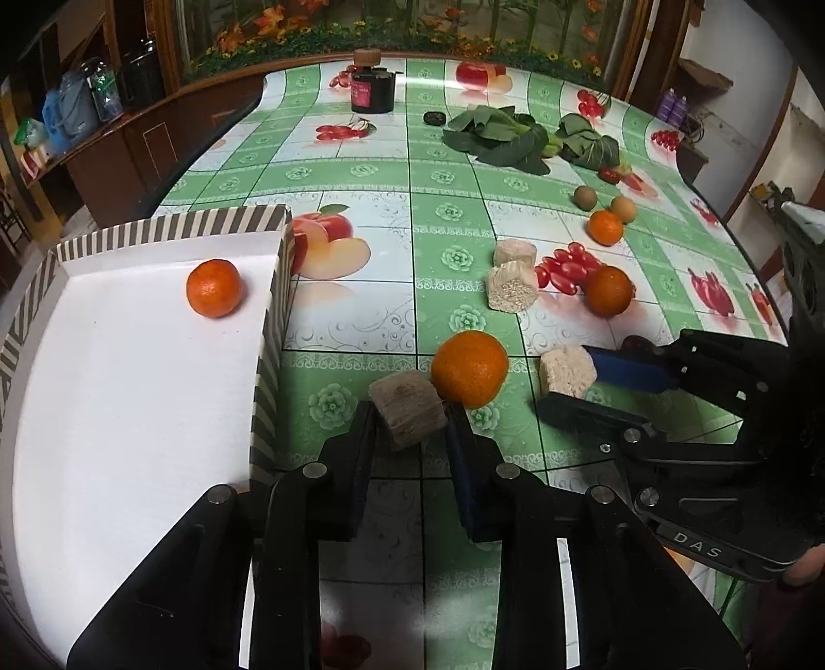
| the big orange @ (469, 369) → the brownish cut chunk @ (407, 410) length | 3.1 cm |
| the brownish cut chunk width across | 2.2 cm |
